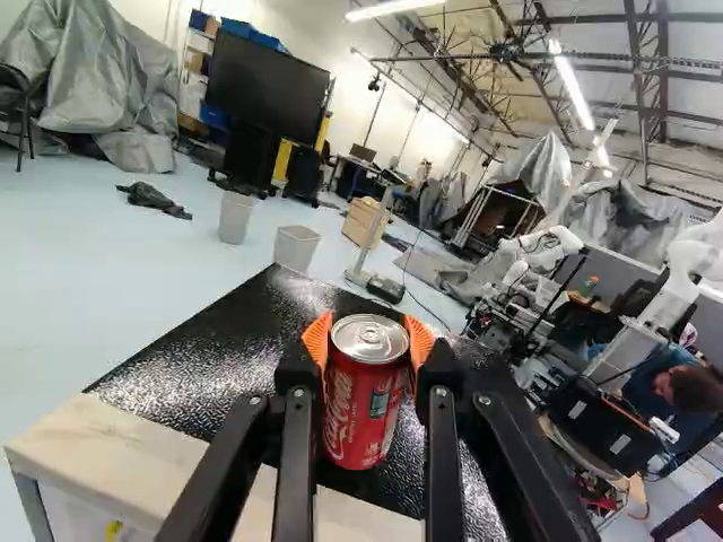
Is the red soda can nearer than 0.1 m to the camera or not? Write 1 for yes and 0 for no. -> 0
